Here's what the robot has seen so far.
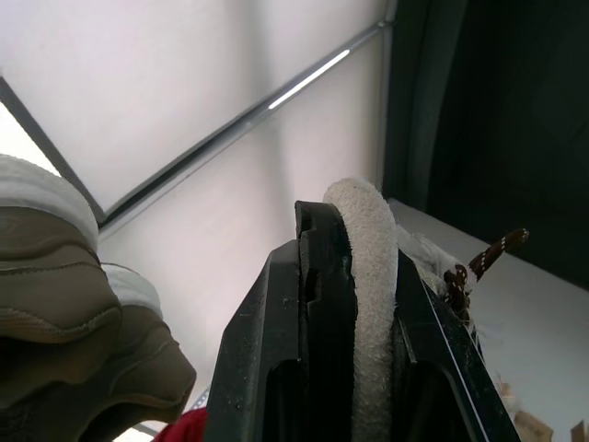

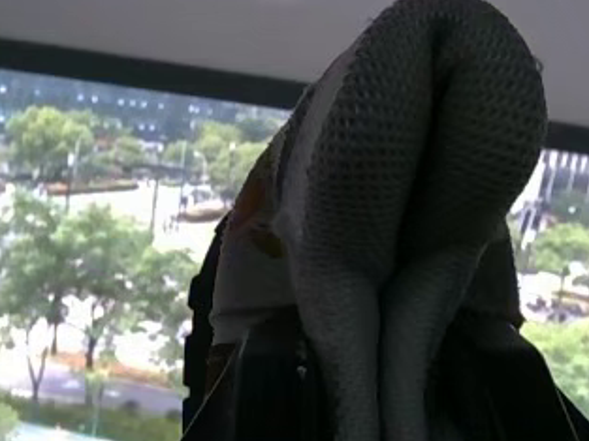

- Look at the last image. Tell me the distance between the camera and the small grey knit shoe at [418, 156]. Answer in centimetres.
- Roughly 7.3 centimetres.
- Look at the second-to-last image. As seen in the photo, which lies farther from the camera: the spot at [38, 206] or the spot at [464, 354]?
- The spot at [38, 206].
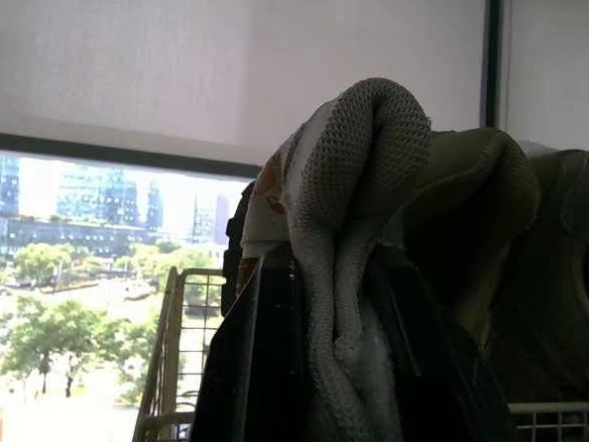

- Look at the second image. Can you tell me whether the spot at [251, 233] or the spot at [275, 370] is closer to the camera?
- The spot at [275, 370].
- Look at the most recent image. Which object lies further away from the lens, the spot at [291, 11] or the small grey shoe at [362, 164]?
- The spot at [291, 11].
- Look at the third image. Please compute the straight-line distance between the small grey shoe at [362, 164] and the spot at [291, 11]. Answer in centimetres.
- Roughly 96.5 centimetres.
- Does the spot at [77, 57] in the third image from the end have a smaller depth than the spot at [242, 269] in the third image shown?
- No.
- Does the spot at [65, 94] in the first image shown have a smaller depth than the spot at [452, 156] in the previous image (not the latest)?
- No.
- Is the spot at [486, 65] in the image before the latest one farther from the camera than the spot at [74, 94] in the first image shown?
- No.
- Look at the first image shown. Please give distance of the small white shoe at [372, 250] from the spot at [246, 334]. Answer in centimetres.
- Roughly 2.8 centimetres.
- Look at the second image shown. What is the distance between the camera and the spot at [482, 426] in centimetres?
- Roughly 6.9 centimetres.
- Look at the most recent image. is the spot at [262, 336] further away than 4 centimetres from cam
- Yes.
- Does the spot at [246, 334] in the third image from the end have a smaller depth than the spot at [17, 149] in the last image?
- Yes.
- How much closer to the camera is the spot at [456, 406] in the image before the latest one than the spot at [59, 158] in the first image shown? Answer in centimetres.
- 79.4 centimetres.
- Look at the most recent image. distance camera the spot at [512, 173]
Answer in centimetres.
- Roughly 10.1 centimetres.
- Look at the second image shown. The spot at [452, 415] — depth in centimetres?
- Roughly 7.5 centimetres.
